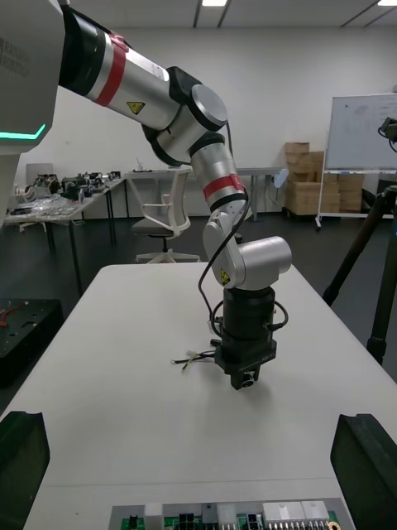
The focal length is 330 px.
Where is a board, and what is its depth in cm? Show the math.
Position in the image: (353, 135)
Opposite edges: (361, 96), (361, 169)
Apparent size = 169 - 96 = 73 px
Actual size ≈ 84.8 cm
Distance = focal length · actual size / apparent size = 330 · 84.8 / 73 = 383.3 cm
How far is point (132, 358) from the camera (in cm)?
70.9
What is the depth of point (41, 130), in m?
0.311
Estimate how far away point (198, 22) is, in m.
4.331
